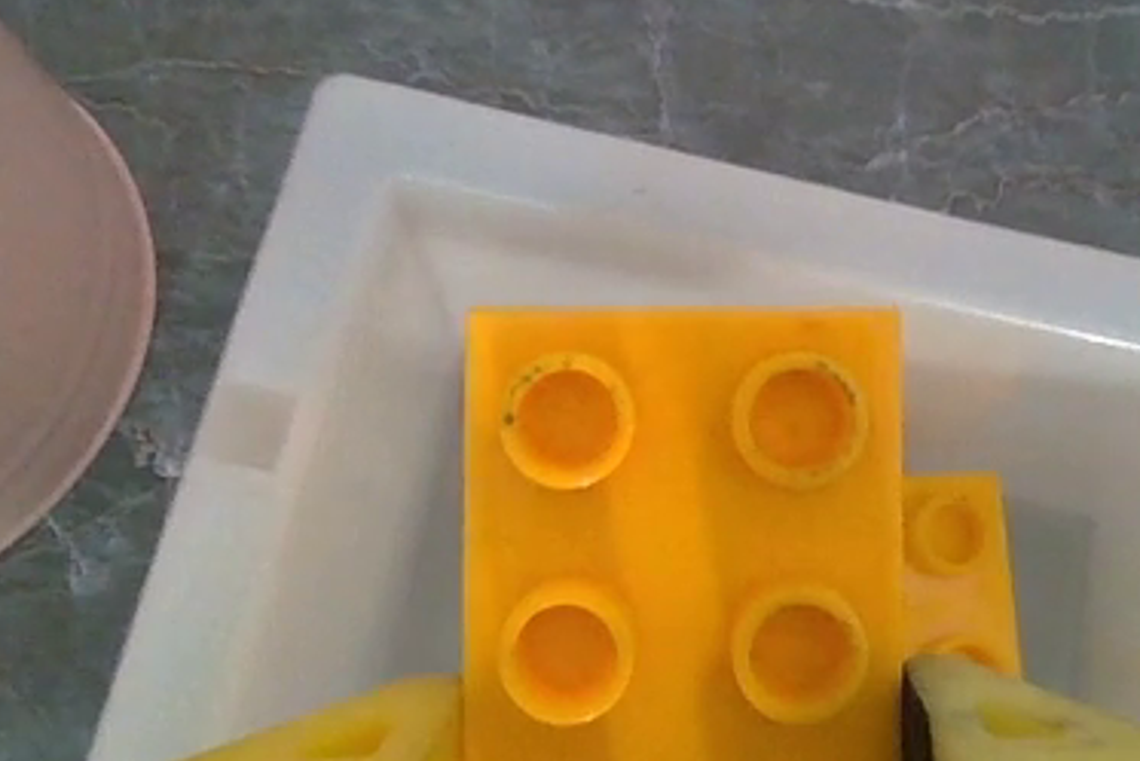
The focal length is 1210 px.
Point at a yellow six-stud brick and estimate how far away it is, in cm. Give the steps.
Pixel: (683, 591)
Edges: (466, 661), (903, 661)
Size in pixels = 903 - 466 = 437 px
Physical size ≈ 3.0 cm
Distance = focal length · physical size / size in pixels = 1210 · 3.0 / 437 = 8.3 cm
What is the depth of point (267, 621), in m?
0.100
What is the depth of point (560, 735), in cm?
8.2
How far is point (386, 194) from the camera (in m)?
0.112
